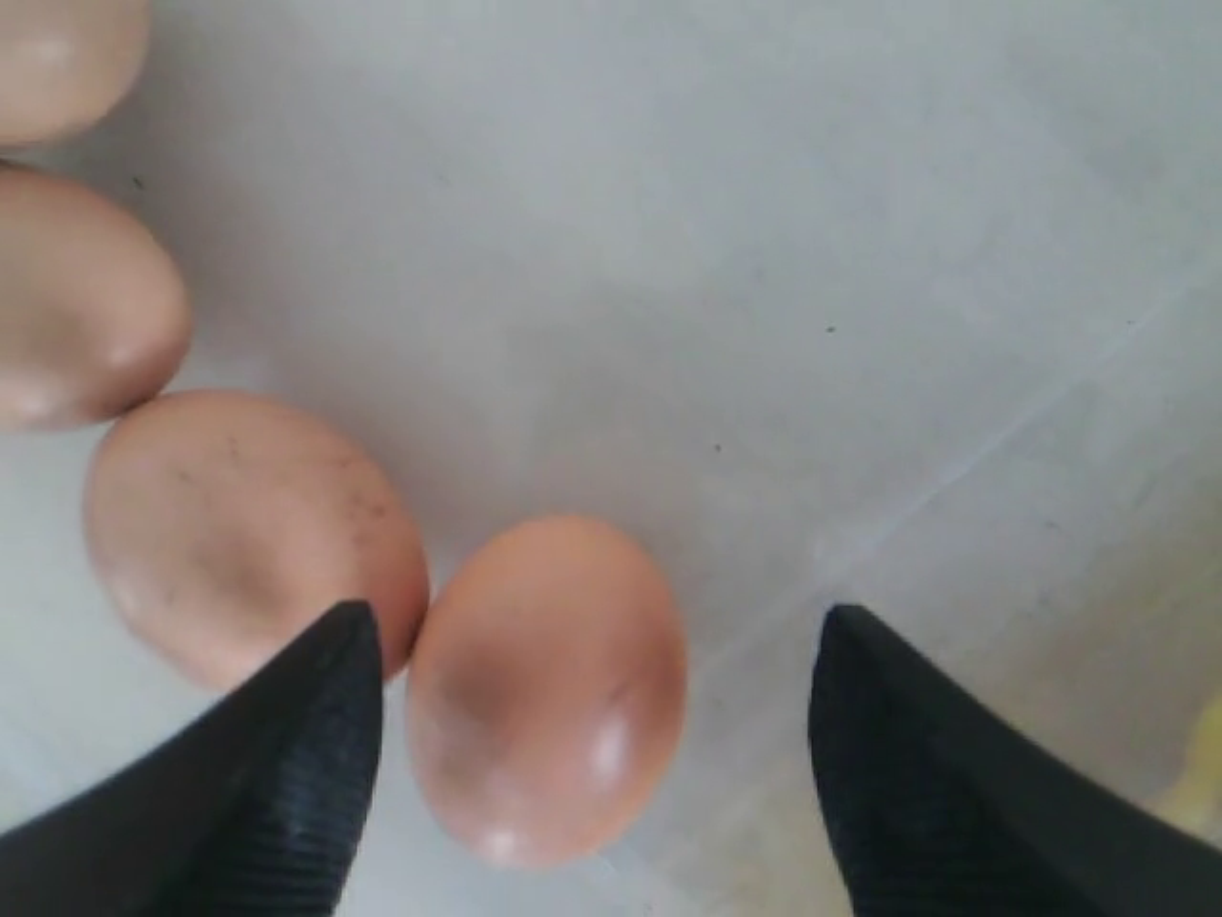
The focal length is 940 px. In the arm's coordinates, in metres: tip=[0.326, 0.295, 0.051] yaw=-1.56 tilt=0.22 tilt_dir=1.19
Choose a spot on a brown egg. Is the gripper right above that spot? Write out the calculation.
Brown egg: at (548, 663)
Where the gripper would land: (620, 624)
Offset right in the picture ≈ -0.009 m
Offset up in the picture ≈ -0.004 m
Picture right, in the arm's axes = (cos(yaw), sin(yaw)) = (cos(-1.56), sin(-1.56)) = (0.011, -1.000)
Picture up, in the arm's axes = (-sin(yaw), cos(yaw)) = (1.000, 0.011)
Move = offset right × picture right + offset up × picture up = -0.009 × (0.011, -1.000) + (-0.004) × (1.000, 0.011) = (-0.004, 0.009) m
Goal = tip + move = (0.326, 0.295) + (-0.004, 0.009) = (0.322, 0.304) m
Distance to move = √((-0.004)² + 0.009²) = 0.010 m
Lined up (within 0.02 m)? 0.010 < 0.02, so yes
